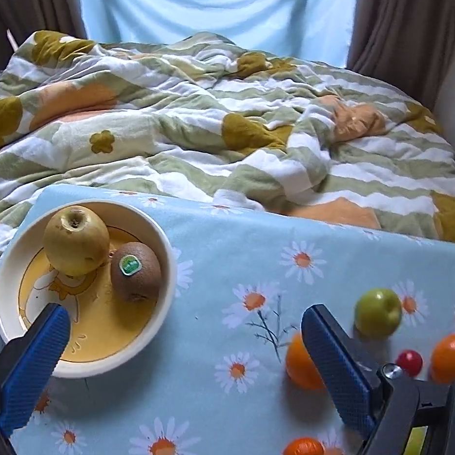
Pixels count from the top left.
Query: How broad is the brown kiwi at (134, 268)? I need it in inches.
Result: 1.9 inches.
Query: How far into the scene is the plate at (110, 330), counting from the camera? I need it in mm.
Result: 274 millimetres.
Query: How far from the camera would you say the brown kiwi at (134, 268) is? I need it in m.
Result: 0.272 metres.
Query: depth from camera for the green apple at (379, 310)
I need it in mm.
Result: 225 millimetres.
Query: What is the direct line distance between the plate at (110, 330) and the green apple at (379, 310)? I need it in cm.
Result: 25.6 centimetres.
